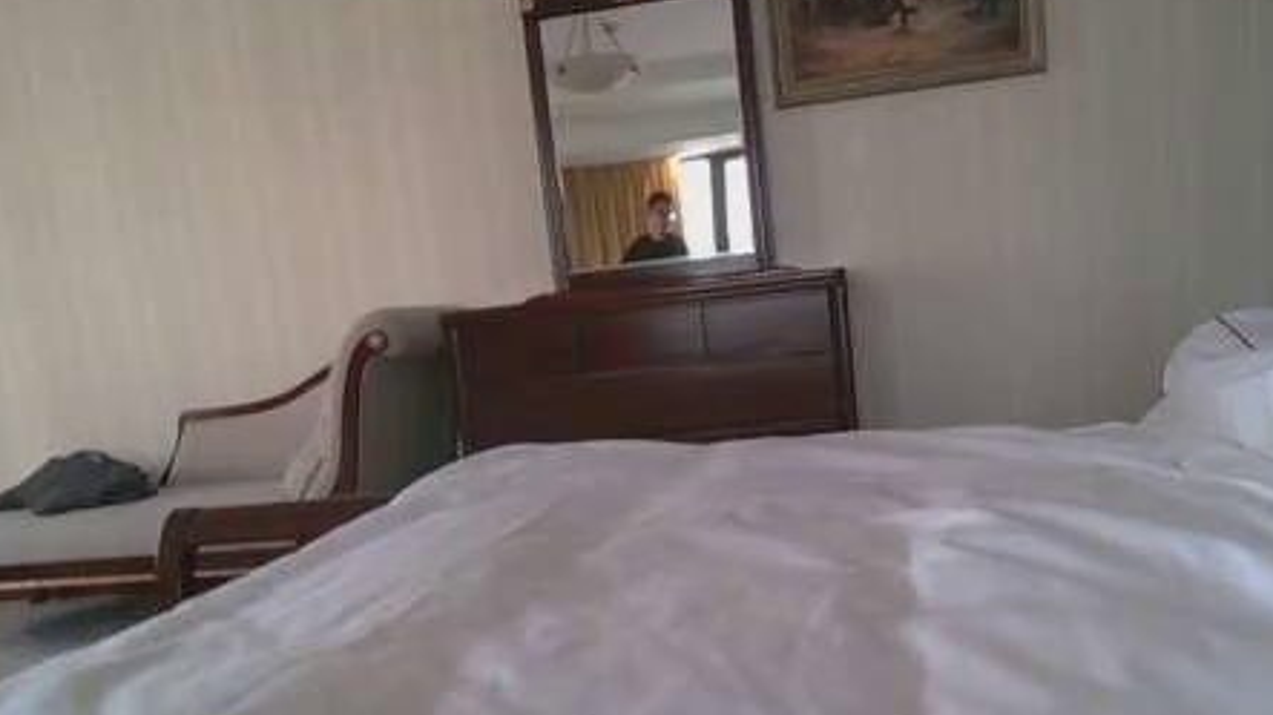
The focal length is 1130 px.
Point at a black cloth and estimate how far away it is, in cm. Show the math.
Pixel: (73, 480)
Edge pixels: (1, 494), (143, 470)
Apparent size = sqrt((143 - 1)^2 + (494 - 470)^2) = 144 px
Actual size ≈ 47.6 cm
Depth = focal length * actual size / apparent size = 1130 * 47.6 / 144 = 373.5 cm
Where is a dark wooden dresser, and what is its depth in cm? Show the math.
Pixel: (714, 357)
Edge pixels: (456, 377), (849, 347)
Apparent size = sqrt((849 - 456)^2 + (377 - 347)^2) = 394 px
Actual size ≈ 113.6 cm
Depth = focal length * actual size / apparent size = 1130 * 113.6 / 394 = 325.8 cm
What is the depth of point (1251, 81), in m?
3.21
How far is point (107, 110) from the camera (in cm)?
377.2
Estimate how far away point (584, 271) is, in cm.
359.4
